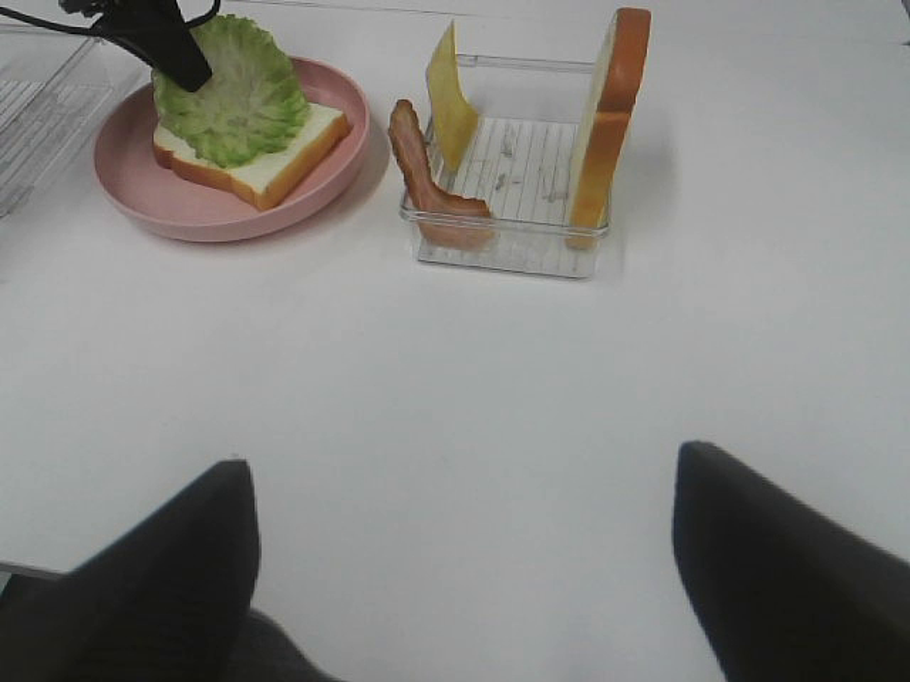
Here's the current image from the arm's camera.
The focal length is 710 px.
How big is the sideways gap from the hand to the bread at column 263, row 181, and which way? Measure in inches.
5.0 inches left

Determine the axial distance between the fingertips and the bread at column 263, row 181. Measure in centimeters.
40.6 centimeters

